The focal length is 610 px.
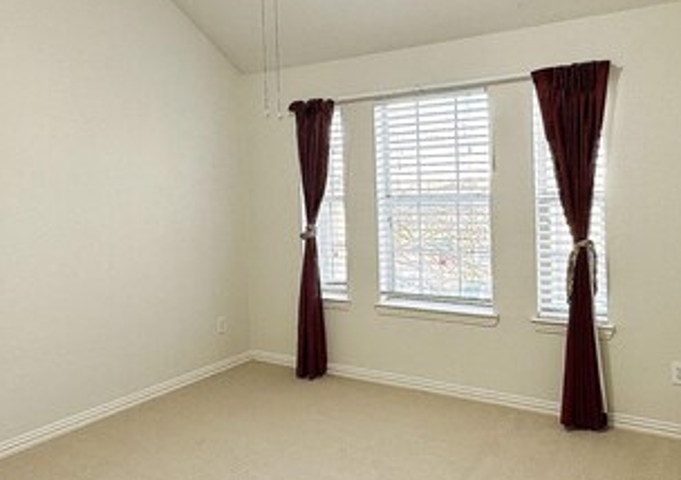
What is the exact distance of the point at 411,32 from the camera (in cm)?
392

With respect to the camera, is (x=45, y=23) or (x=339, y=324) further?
(x=339, y=324)

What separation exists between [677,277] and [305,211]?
260cm

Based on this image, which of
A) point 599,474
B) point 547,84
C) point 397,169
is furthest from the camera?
point 397,169

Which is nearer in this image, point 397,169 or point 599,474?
point 599,474

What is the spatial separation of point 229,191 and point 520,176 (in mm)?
2329

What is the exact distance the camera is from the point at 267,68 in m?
4.75

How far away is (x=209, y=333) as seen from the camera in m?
4.74

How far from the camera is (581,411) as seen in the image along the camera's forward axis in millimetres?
3372

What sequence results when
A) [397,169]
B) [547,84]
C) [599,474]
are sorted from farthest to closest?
[397,169]
[547,84]
[599,474]

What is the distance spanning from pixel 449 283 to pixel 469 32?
1662 mm

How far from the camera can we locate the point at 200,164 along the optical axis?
465 centimetres

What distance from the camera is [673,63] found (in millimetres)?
3112

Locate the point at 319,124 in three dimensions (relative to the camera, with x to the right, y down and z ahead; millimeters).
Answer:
(-136, -858, 4485)

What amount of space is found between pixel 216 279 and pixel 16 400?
1.60 metres

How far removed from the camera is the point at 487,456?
3.12m

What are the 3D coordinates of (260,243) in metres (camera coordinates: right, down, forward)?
(-0.62, 0.02, 5.04)

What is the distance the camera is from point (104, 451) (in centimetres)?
348

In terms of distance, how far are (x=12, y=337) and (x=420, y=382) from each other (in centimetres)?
251

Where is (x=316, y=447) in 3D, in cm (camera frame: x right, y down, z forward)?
(-11, 113, 337)

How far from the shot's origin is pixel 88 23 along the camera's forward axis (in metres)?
3.86

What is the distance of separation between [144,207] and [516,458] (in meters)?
2.87

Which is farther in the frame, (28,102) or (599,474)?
(28,102)
